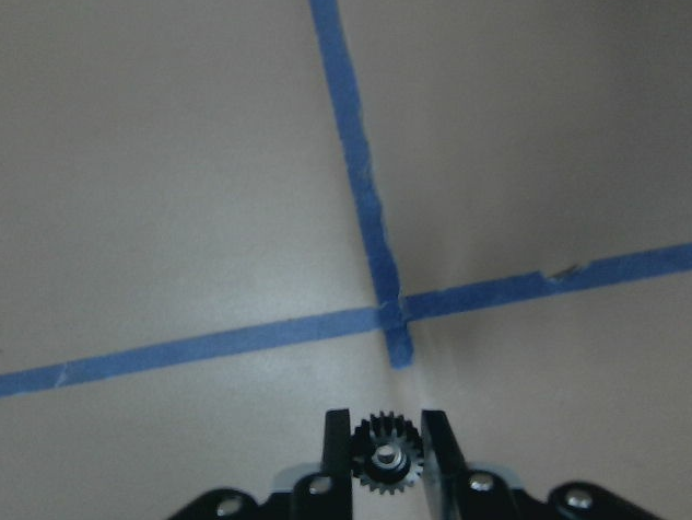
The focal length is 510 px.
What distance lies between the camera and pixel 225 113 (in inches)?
7.18

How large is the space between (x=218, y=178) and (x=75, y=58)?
0.221 ft

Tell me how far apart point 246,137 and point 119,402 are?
121 mm

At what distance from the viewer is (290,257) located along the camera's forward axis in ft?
0.623

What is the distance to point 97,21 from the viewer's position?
0.595ft

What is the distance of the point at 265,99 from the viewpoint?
180 mm

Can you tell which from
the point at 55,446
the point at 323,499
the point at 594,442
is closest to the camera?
the point at 323,499

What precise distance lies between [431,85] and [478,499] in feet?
0.420

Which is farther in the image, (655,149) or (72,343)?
(72,343)

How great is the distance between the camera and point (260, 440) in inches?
8.11

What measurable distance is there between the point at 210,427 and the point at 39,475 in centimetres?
8.4

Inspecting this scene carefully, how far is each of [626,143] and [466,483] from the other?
125 mm

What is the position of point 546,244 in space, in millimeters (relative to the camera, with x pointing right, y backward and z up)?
(70, -179, 5)

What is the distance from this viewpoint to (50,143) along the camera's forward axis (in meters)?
0.192

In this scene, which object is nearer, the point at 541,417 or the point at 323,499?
the point at 323,499

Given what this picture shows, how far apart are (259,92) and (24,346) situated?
0.143 metres

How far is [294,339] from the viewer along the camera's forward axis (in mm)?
196

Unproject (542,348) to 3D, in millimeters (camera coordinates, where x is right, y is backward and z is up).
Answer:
(72, -186, -32)

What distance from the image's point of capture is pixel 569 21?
0.164 metres

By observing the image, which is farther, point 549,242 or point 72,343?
point 72,343

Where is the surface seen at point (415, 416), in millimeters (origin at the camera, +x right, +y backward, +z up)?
(27, -197, -60)

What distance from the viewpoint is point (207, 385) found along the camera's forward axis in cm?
20.4

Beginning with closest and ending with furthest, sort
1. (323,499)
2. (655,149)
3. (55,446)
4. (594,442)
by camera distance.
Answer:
(323,499)
(655,149)
(594,442)
(55,446)
